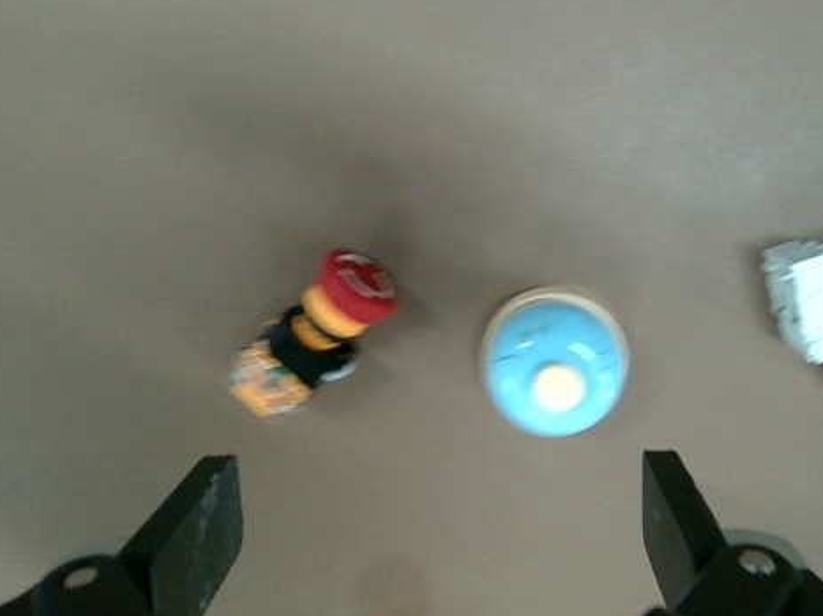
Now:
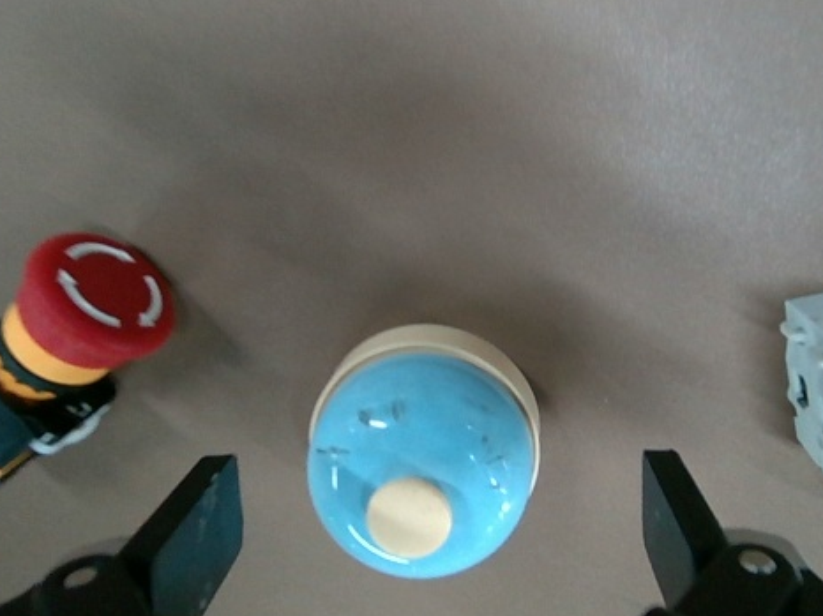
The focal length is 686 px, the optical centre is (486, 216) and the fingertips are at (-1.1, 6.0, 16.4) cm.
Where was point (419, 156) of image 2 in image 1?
[530, 185]
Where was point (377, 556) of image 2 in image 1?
[541, 415]
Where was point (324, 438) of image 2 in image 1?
[499, 353]
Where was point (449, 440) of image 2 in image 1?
[574, 345]
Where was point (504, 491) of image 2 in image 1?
[611, 373]
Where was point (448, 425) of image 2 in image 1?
[572, 337]
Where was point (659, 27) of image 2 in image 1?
[667, 96]
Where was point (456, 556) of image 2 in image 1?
[588, 411]
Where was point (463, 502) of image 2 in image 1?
[588, 378]
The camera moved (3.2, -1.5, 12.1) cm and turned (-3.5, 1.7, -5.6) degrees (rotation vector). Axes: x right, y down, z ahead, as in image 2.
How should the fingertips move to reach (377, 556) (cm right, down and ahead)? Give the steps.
Same point in image 1: (541, 415)
Lens distortion: small
Corrected for the turn = (541, 415) rotated by (3.5, -1.7, 5.6) degrees = (503, 373)
Parallax in y = 373 − 556 = -183 px
Pixels from centre = 373 − 216 = 157 px
Depth = (focal length × move down − pixels from centre × move ahead) ÷ parallax = (686 × (-1.5) − 157 × 12.1) ÷ (-183) = (-1029 − 1899.7) ÷ (-183) = -2928.7 ÷ (-183) = 16.0 cm
Right of the camera = (x − centre x) × depth ÷ focal length = (377 − 486) × 16.0 ÷ 686 = -2.5 cm
Down from the camera = (y − centre y) × depth ÷ focal length = (556 − 216) × 16.0 ÷ 686 = 7.9 cm
Offset = (right, down, depth) − fingertips = (-2.5, 7.9, 16.0) − (-1.1, 6.0, 16.4) = (-1.4, 1.9, -0.4) cm
Between the fingers? no
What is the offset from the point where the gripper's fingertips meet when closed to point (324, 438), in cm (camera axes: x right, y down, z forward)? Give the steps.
Same point in image 1: (499, 353)
Lens distortion: small
Corrected for the turn = (499, 353) rotated by (3.5, -1.7, 5.6) degrees = (467, 310)
Parallax in x = 467 − 324 = 143 px
Pixels from centre = 467 − 486 = -19 px
Depth = (focal length × move right − pixels from centre × move ahead) ÷ parallax = (686 × 3.2 − (-19) × 12.1) ÷ 143 = (2195.2 − (-229.9)) ÷ 143 = 2425.1 ÷ 143 = 17.0 cm
Right of the camera = (x − centre x) × depth ÷ focal length = (324 − 486) × 17.0 ÷ 686 = -4.0 cm
Down from the camera = (y − centre y) × depth ÷ focal length = (438 − 216) × 17.0 ÷ 686 = 5.5 cm
Offset = (right, down, depth) − fingertips = (-4.0, 5.5, 17.0) − (-1.1, 6.0, 16.4) = (-2.9, -0.5, 0.6) cm
Between the fingers? maybe
